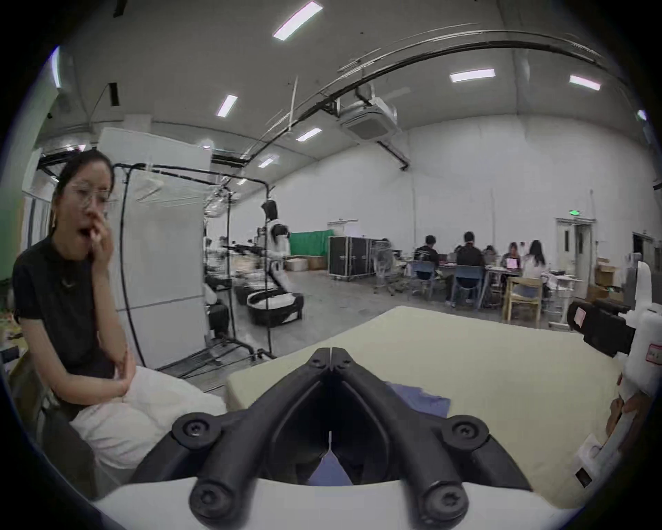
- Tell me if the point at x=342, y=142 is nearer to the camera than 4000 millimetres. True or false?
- false
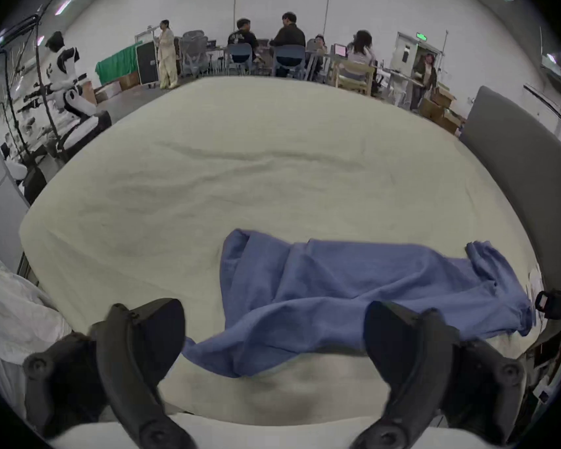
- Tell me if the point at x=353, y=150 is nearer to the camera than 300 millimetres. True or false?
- false
